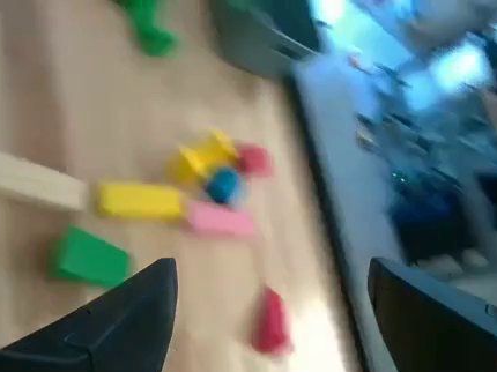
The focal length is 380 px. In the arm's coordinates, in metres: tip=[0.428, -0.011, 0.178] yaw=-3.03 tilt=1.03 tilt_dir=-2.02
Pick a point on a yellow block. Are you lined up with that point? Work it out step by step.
Yellow block: at (127, 200)
Where the gripper would land if it went straight down: (57, 336)
Offset right in the image ≈ 0.026 m
Offset up in the image ≈ 0.101 m
Image right, in the arm's axes = (cos(yaw), sin(yaw)) = (cos(-3.03), sin(-3.03)) = (-0.994, -0.111)
Image up, in the arm's axes = (-sin(yaw), cos(yaw)) = (0.111, -0.994)
Move = offset right × image right + offset up × image up = 0.026 × (-0.994, -0.111) + 0.101 × (0.111, -0.994) = (-0.015, -0.103) m
New position = tip + move = (0.428, -0.011) + (-0.015, -0.103) = (0.413, -0.114) m
Length of the move = √((-0.015)² + (-0.103)²) = 0.104 m
Lined up (within 0.02 m)? 0.104 ≥ 0.02, so no
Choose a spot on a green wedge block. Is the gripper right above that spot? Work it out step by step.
Green wedge block: at (91, 261)
Where the gripper would land if it went straight down: (57, 336)
Offset right in the image ≈ 0.006 m
Offset up in the image ≈ 0.047 m
Image right, in the arm's axes = (cos(yaw), sin(yaw)) = (cos(-3.03), sin(-3.03)) = (-0.994, -0.111)
Image up, in the arm's axes = (-sin(yaw), cos(yaw)) = (0.111, -0.994)
Move = offset right × image right + offset up × image up = 0.006 × (-0.994, -0.111) + 0.047 × (0.111, -0.994) = (-0.001, -0.047) m
New position = tip + move = (0.428, -0.011) + (-0.001, -0.047) = (0.427, -0.058) m
Length of the move = √((-0.001)² + (-0.047)²) = 0.047 m
Lined up (within 0.02 m)? 0.047 ≥ 0.02, so no
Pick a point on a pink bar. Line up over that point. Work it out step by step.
Pink bar: at (213, 220)
Where the gripper would land if it went straight down: (57, 336)
Offset right in the image ≈ 0.110 m
Offset up in the image ≈ 0.110 m
Image right, in the arm's axes = (cos(yaw), sin(yaw)) = (cos(-3.03), sin(-3.03)) = (-0.994, -0.111)
Image up, in the arm's axes = (-sin(yaw), cos(yaw)) = (0.111, -0.994)
Move = offset right × image right + offset up × image up = 0.110 × (-0.994, -0.111) + 0.110 × (0.111, -0.994) = (-0.097, -0.122) m
New position = tip + move = (0.428, -0.011) + (-0.097, -0.122) = (0.331, -0.133) m
Length of the move = √((-0.097)² + (-0.122)²) = 0.156 m
Lined up before the move (within 0.02 m)? 0.156 ≥ 0.02, so no
